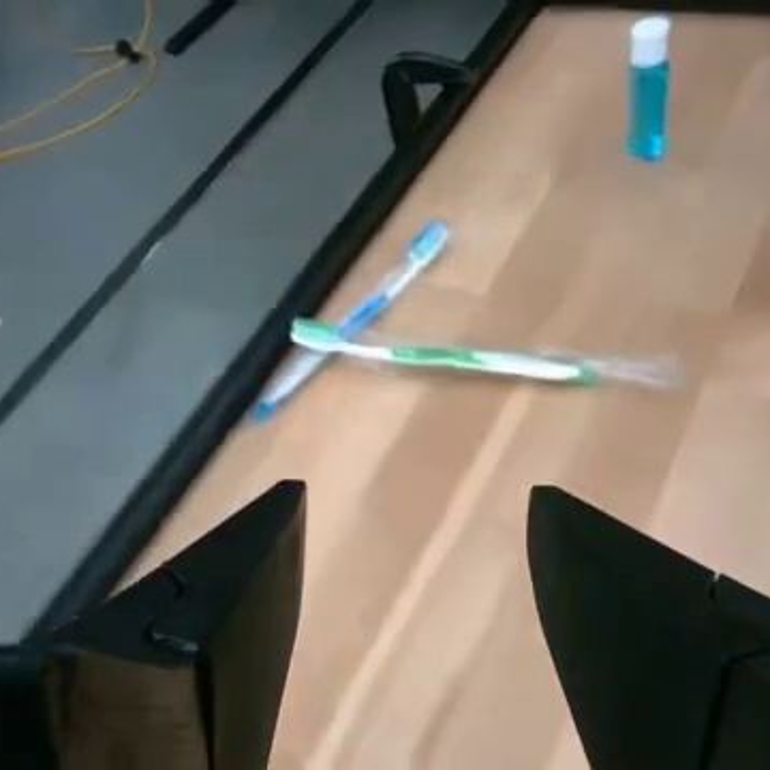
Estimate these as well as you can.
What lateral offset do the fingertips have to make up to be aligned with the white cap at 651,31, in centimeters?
17.4 centimeters to the right, approximately.
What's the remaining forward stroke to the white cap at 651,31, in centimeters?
37.8 centimeters more.
